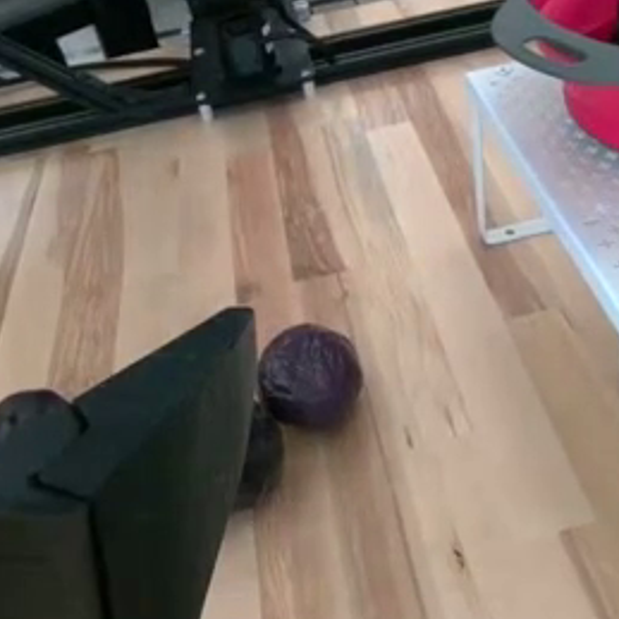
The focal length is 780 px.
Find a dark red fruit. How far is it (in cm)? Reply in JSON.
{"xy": [307, 369], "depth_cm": 44.3}
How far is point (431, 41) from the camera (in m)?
0.823
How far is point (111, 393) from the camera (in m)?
0.076
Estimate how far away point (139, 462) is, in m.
0.067
